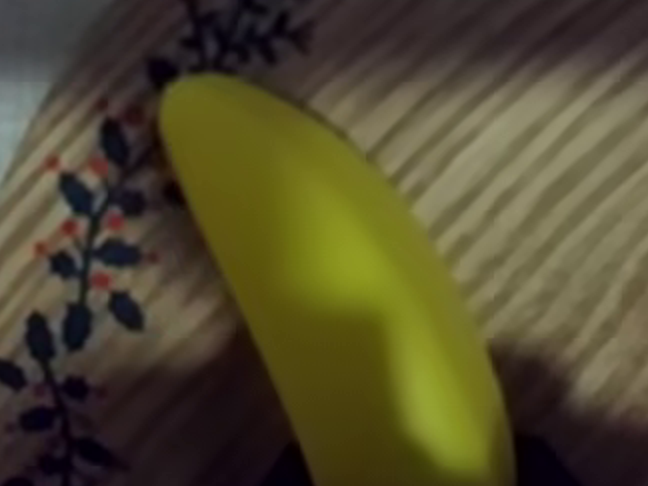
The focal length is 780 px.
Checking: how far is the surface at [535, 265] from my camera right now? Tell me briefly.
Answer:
Depth: 5.5 inches.
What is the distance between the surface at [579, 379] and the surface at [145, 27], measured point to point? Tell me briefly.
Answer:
Looks like 4.1 inches.
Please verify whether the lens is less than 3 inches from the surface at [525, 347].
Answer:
no
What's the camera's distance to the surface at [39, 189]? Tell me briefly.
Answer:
Estimated at 5.5 inches.
